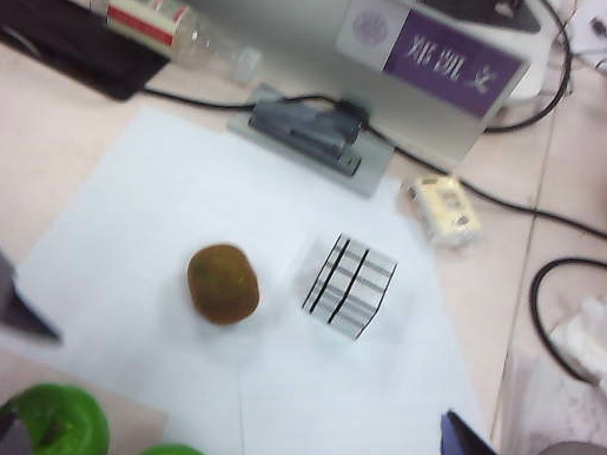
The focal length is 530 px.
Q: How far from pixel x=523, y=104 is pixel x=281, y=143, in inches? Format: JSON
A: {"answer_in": 14.7}
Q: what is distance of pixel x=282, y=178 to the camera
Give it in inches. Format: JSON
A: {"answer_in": 23.1}
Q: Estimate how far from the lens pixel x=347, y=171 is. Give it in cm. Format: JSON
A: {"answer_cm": 60.4}
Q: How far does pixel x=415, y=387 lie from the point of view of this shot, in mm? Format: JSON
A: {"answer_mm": 486}
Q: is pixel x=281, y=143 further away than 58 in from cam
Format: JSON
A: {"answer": false}
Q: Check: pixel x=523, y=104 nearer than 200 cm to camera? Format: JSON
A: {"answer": true}
